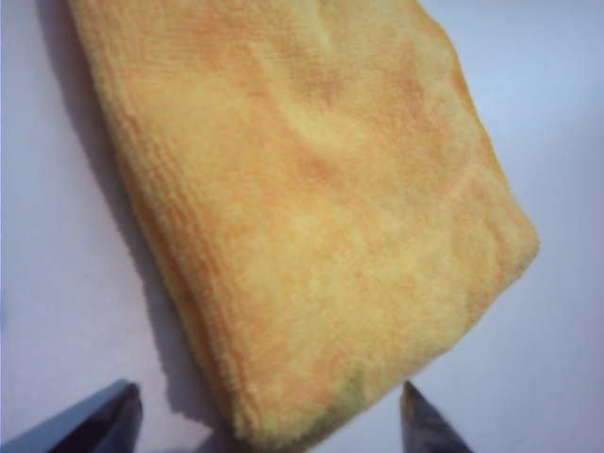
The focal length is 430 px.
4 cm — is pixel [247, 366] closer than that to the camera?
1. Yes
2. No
2.
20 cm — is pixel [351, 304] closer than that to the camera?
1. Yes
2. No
1.
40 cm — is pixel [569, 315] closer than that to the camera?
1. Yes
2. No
1.
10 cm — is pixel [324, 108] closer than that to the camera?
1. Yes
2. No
2.
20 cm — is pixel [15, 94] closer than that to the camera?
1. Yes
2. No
1.
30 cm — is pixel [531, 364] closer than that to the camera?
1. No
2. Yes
2.
